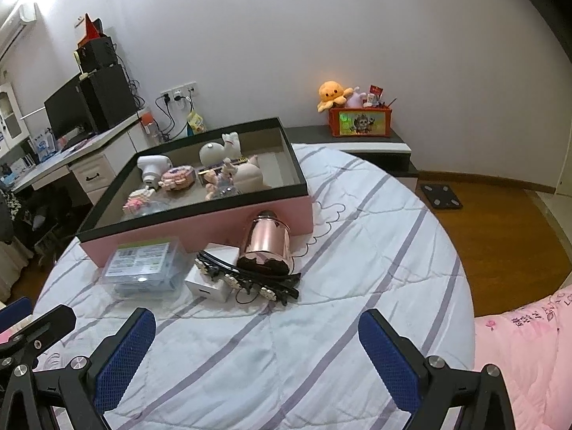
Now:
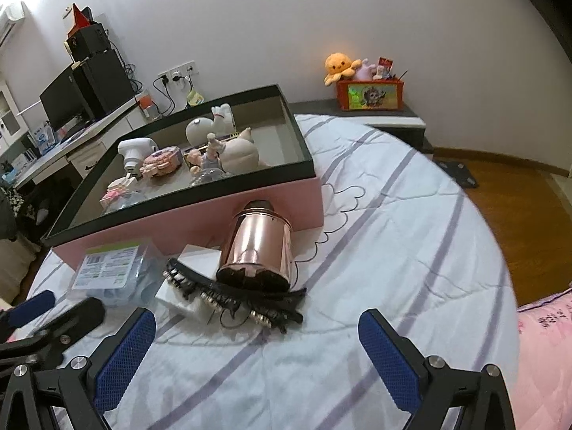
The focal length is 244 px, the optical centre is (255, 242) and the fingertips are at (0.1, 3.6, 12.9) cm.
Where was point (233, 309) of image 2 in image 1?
[249, 286]
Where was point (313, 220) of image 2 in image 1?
[306, 228]
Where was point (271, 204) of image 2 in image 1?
[275, 214]
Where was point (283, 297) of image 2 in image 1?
[284, 279]
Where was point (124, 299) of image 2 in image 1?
[155, 284]
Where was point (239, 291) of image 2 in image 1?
[253, 274]
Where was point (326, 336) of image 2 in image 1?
[316, 306]
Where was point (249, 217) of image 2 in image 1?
[260, 222]
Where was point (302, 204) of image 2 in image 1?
[297, 216]
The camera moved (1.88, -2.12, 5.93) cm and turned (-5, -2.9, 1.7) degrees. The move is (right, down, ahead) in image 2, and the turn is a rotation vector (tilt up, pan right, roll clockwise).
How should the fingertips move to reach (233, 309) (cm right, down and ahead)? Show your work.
Match in image 1: (249, 286)
Lens distortion: small
Without the rotation = (249, 286) rotated by (5, 2.9, -1.7) degrees = (262, 264)
Parallax in y = 264 - 309 = -45 px
Pixels from centre = 264 - 242 = 22 px
Depth = (focal length * move down - pixels from centre * move ahead) / parallax = (244 * (-2.12) - 22 * 5.93) / (-45) = (-517.28 - 130.46) / (-45) = -647.74 / (-45) = 14.4 cm
Right of the camera = (x - centre x) * depth / focal length = (233 - 255) * 14.4 / 244 = -1.3 cm
Down from the camera = (y - centre y) * depth / focal length = (309 - 242) * 14.4 / 244 = 4.0 cm
Offset = (right, down, depth) - fingertips = (-1.3, 4.0, 14.4) - (0.1, 3.6, 12.9) = (-1.4, 0.4, 1.5) cm
Is that point where the fingertips would close? maybe
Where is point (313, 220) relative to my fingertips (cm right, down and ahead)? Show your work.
Match in image 1: (306, 228)
Lens distortion: small
Without the rotation = (306, 228) rotated by (5, 2.9, -1.7) degrees = (319, 204)
Parallax in y = 204 - 220 = -16 px
Pixels from centre = 204 - 242 = -38 px
Depth = (focal length * move down - pixels from centre * move ahead) / parallax = (244 * (-2.12) - (-38) * 5.93) / (-16) = (-517.28 - (-225.34)) / (-16) = -291.94 / (-16) = 18.2 cm
Right of the camera: about 4.5 cm
Down from the camera: about -1.7 cm
Offset = (right, down, depth) - fingertips = (4.5, -1.7, 18.2) - (0.1, 3.6, 12.9) = (4.4, -5.3, 5.3) cm
Is that point where the fingertips would close? no
